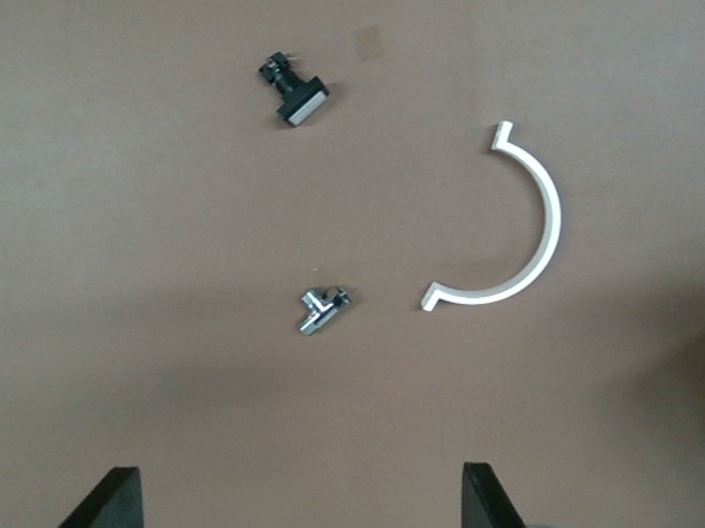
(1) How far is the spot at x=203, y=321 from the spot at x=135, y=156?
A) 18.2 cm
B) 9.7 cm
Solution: A
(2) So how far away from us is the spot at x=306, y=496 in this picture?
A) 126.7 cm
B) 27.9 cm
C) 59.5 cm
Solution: C
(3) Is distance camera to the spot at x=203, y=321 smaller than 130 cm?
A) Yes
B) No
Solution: A
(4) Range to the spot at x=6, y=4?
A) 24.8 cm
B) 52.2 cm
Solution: B
